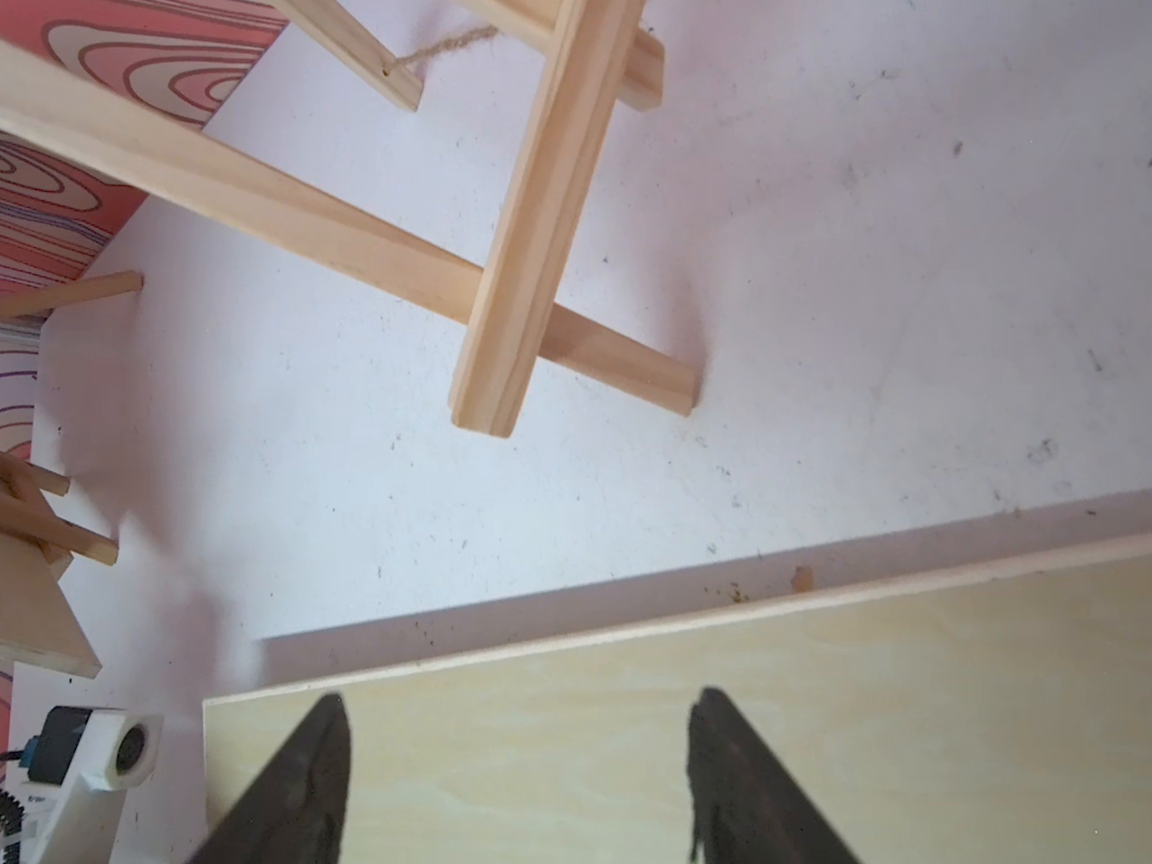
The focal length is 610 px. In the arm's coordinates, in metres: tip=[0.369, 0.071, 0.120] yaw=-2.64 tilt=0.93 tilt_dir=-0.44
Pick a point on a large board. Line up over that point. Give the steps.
Large board: at (1129, 738)
Where the gripper would land: (755, 641)
Gap right in the image ≈ 0.077 m
Gap up in the image ≈ -0.009 m
Image right, in the arm's axes = (cos(yaw), sin(yaw)) = (cos(-2.64), sin(-2.64)) = (-0.877, -0.481)
Image up, in the arm's axes = (-sin(yaw), cos(yaw)) = (0.481, -0.877)
Move = gap right * image right + gap up * image up = 0.077 * (-0.877, -0.481) + (-0.009) * (0.481, -0.877) = (-0.072, -0.029) m
Goal = tip + move = (0.369, 0.071) + (-0.072, -0.029) = (0.297, 0.042) m
Length of the move = sqrt((-0.072)^2 + (-0.029)^2) = 0.078 m
Lined up before moving (within 0.02 m)? 0.078 >= 0.02, so no
